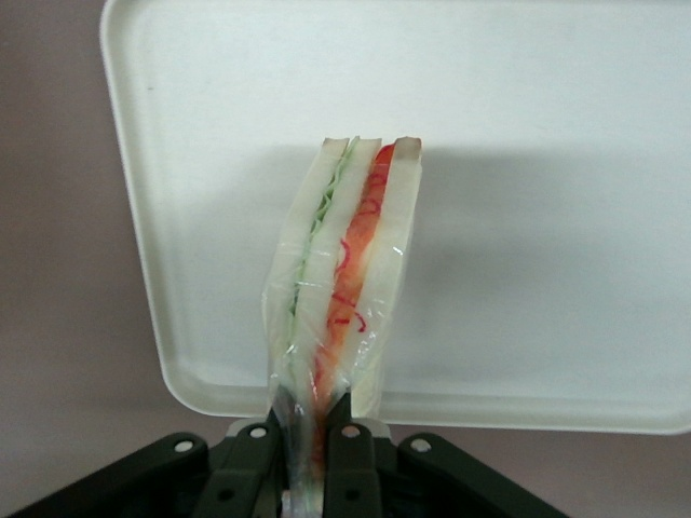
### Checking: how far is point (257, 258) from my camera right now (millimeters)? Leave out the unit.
261

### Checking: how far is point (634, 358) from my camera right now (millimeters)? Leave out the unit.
278

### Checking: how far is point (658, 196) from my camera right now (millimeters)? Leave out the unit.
236

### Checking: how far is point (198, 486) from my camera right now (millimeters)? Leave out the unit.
105

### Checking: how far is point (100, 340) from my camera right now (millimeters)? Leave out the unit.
292

